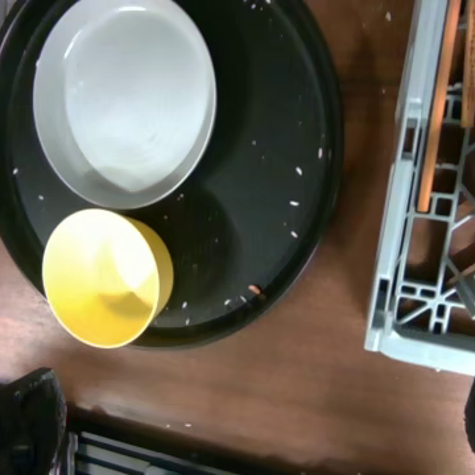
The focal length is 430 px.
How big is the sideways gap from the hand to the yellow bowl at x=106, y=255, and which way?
My estimate is 15.3 centimetres left.

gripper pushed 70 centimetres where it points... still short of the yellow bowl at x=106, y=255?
No.

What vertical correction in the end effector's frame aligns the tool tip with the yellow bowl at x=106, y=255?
Shift 11.6 centimetres down.

